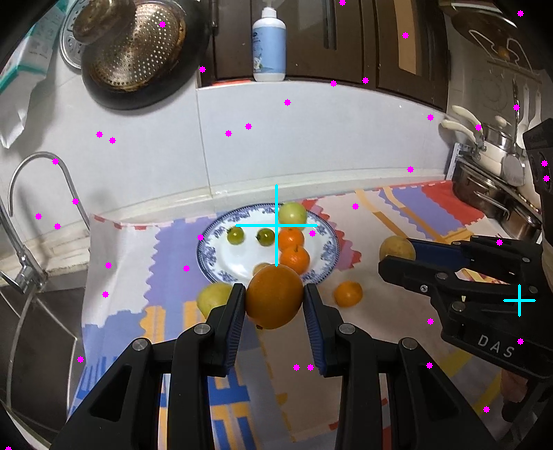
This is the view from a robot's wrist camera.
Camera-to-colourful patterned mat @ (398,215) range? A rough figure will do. About 16 inches.
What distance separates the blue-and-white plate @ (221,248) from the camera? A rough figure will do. About 13 inches.
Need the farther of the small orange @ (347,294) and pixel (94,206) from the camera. Pixel (94,206).
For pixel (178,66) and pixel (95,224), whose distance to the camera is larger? Pixel (95,224).
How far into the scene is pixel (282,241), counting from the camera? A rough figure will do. About 12 inches.
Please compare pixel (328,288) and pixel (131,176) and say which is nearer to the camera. Pixel (328,288).
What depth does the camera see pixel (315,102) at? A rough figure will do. About 13 inches.
